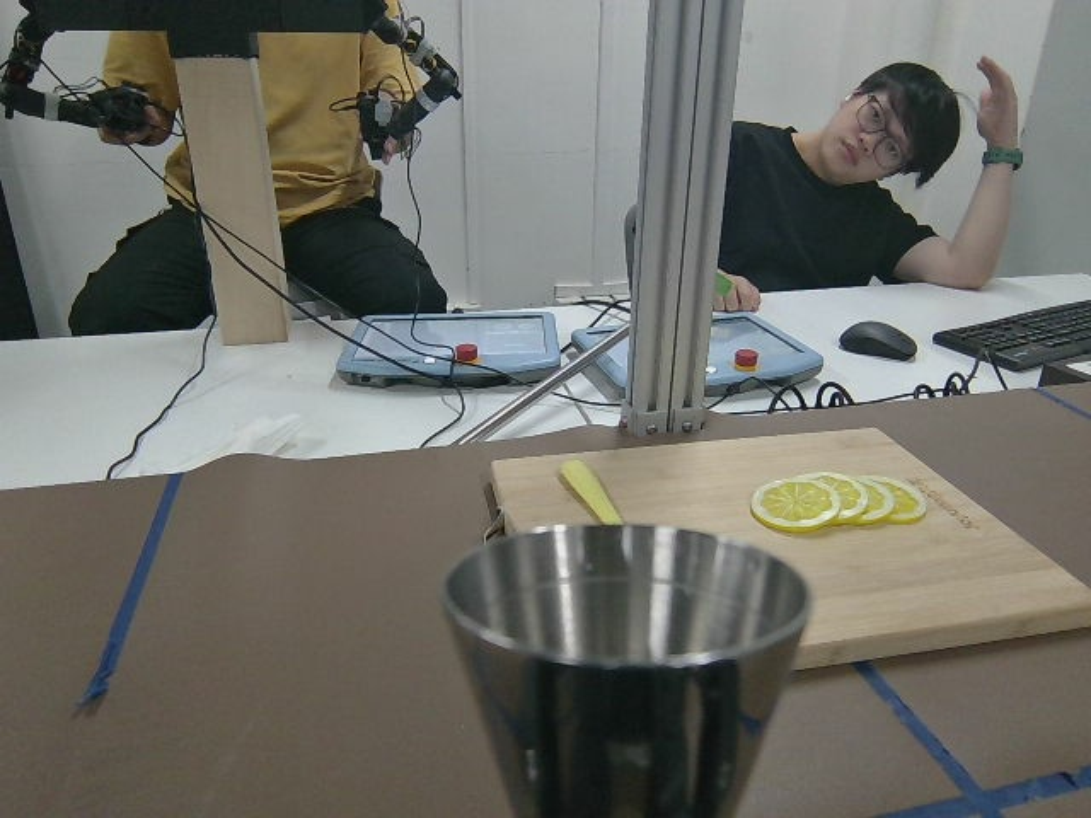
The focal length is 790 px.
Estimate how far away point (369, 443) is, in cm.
89.3
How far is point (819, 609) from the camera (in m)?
0.447
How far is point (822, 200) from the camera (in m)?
1.542
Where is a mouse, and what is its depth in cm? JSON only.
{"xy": [877, 339], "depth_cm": 115.1}
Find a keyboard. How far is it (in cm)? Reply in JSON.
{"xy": [1020, 341], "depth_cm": 116.5}
